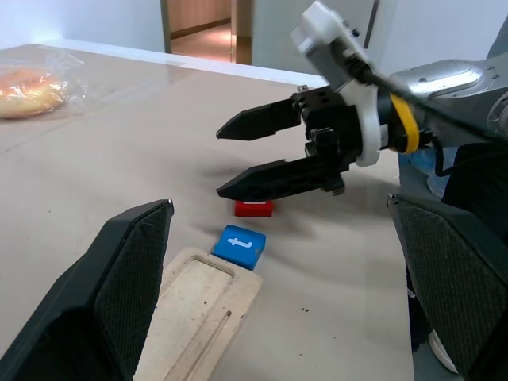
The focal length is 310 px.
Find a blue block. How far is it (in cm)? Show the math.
Position in the image: (240, 246)
Endpoints: (220, 237), (260, 254)
Size in the image = √((260 - 220)² + (254 - 237)²) = 43 px
Actual size ≈ 3.0 cm
Depth = focal length · actual size / size in the image = 310 · 3.0 / 43 = 21.6 cm
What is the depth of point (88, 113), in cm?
39.1
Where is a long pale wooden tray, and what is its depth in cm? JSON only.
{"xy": [207, 295], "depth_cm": 18.4}
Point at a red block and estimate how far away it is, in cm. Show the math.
Position in the image: (244, 209)
Endpoints: (234, 209), (272, 209)
Size in the image = 272 - 234 = 38 px
Actual size ≈ 2.9 cm
Depth = focal length · actual size / size in the image = 310 · 2.9 / 38 = 23.7 cm
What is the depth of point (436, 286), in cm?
7.5
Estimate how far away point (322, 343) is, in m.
0.168
